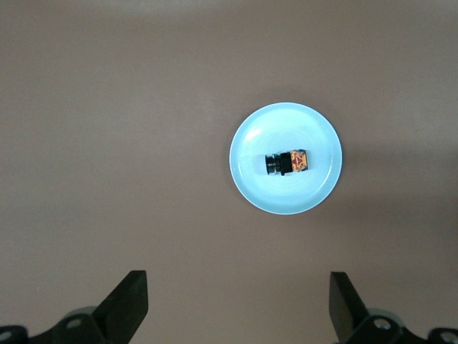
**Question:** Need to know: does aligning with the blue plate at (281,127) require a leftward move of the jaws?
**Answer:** No.

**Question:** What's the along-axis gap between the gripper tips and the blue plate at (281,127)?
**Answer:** About 369 mm.

